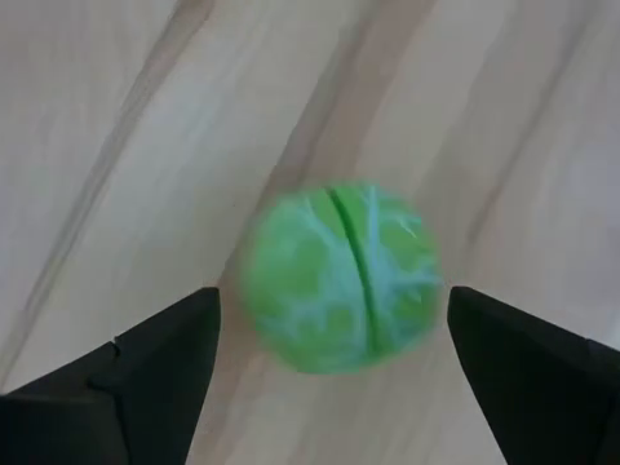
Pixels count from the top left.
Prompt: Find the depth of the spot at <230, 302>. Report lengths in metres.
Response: roughly 0.131 m

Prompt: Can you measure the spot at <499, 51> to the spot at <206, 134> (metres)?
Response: roughly 0.104 m

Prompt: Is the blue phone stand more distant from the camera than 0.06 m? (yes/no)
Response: blue phone stand not visible

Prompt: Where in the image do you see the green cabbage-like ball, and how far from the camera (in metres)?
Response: <339, 274>, 0.095 m

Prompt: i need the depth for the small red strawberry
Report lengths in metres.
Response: small red strawberry not visible

